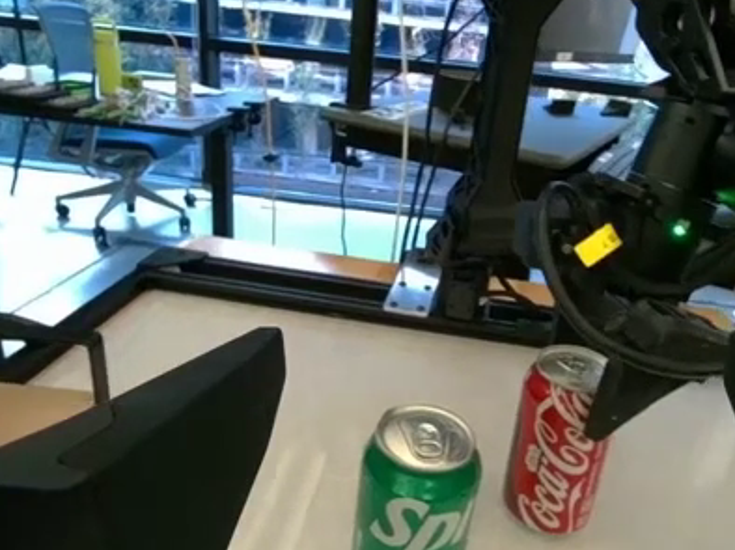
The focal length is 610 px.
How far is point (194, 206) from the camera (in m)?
3.246
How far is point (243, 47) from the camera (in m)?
3.258
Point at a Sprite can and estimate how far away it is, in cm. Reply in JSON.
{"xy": [416, 491], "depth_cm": 29.6}
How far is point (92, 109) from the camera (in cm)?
183.9
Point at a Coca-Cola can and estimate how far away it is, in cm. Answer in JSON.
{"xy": [562, 444], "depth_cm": 38.6}
